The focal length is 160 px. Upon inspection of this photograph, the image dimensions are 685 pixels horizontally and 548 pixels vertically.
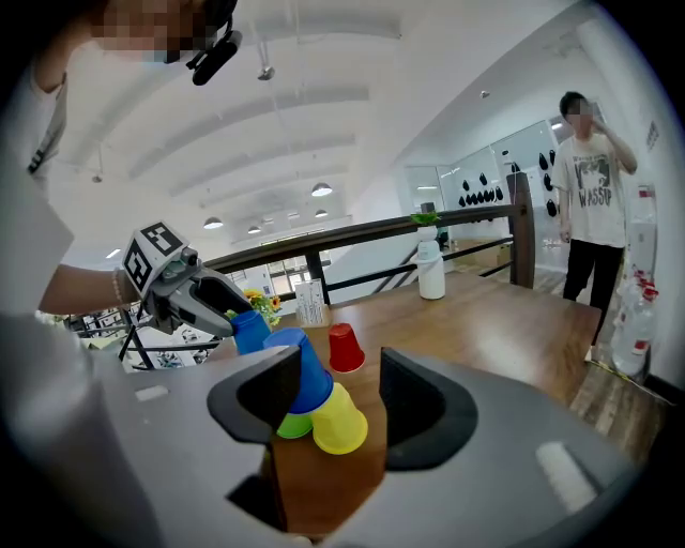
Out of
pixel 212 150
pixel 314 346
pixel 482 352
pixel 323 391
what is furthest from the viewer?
pixel 212 150

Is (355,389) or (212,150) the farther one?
(212,150)

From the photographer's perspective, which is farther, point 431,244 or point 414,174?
point 414,174

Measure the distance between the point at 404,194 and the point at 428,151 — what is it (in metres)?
1.250

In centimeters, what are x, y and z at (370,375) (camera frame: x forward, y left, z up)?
(25.7, -5.6, -19.1)

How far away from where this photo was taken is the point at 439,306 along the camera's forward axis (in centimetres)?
42.1

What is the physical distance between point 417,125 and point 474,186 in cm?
217.7

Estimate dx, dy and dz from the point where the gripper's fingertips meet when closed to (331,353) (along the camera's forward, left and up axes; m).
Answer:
(0.186, 0.010, -0.113)

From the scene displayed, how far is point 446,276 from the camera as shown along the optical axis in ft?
2.061

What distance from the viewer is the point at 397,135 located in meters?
2.029

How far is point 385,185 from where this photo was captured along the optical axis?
3182 mm

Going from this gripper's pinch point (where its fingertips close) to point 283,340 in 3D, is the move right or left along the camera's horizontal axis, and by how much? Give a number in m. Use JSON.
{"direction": "left", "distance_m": 0.050}

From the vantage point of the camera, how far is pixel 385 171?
302.6cm

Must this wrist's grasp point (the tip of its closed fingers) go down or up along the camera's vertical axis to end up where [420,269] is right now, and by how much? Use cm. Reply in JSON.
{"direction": "up", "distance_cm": 5.2}

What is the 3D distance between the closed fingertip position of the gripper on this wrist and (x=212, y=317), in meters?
0.167

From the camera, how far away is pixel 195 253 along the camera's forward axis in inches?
7.69

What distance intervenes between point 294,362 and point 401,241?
2.441 metres

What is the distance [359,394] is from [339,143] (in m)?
4.550

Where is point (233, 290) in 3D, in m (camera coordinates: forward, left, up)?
(0.236, 0.174, -0.036)

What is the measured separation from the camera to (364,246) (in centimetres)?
225.0

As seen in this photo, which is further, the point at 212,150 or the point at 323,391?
the point at 212,150

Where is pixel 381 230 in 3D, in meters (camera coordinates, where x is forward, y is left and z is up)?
(0.667, -0.178, 0.164)

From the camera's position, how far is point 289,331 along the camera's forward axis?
16.8 cm

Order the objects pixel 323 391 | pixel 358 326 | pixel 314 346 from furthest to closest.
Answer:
pixel 358 326
pixel 314 346
pixel 323 391

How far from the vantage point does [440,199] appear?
3.298 m

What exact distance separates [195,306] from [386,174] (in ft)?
12.066

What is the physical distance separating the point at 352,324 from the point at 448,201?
422.9 centimetres
